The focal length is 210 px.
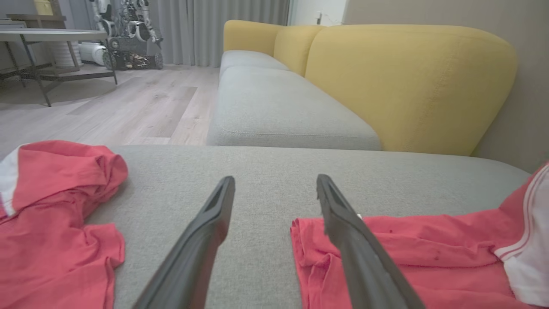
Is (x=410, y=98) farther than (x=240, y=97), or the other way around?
(x=240, y=97)

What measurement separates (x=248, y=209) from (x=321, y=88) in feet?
3.82

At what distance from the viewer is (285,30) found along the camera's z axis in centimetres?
213.7

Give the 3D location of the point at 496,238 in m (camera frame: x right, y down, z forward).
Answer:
(0.283, 0.096, 0.252)

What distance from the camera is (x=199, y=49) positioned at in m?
3.26

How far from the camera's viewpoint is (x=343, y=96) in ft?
3.33

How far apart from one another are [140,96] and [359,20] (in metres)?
1.81

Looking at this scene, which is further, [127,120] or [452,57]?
[127,120]

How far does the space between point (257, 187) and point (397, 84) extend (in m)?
0.65

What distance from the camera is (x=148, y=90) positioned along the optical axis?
1938 millimetres

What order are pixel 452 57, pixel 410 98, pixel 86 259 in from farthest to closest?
pixel 410 98, pixel 452 57, pixel 86 259

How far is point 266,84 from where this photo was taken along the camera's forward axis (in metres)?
0.96

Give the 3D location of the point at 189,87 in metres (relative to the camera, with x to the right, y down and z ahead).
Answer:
(-0.894, -0.808, 2.194)

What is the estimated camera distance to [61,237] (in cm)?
20.2

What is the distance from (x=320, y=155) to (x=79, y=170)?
0.38 meters

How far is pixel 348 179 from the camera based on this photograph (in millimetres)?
357

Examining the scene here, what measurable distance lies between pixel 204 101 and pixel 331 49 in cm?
117.4

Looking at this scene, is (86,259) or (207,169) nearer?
(86,259)

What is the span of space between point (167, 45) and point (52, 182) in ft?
12.14

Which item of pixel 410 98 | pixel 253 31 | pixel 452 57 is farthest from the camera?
pixel 253 31

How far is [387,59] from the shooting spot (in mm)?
742

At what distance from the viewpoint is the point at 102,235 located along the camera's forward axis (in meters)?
0.21

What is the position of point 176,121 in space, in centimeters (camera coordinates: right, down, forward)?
(-67.1, -29.0, 141.9)
